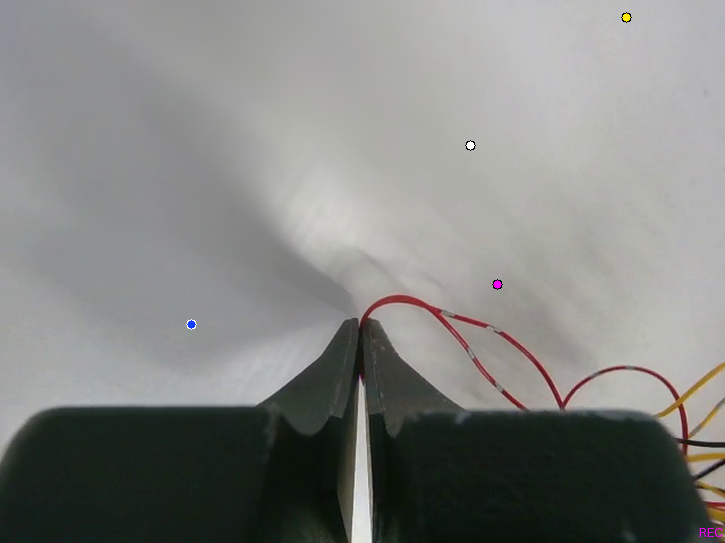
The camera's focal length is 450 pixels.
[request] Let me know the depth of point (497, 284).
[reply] Its depth is about 17.8 centimeters.
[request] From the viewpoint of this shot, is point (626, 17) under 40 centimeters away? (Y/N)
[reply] Y
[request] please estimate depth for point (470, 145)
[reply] About 15.5 centimeters.
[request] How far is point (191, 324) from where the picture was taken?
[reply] 14.1 centimeters or so.
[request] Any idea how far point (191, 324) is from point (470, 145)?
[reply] The distance is about 11.1 centimeters.
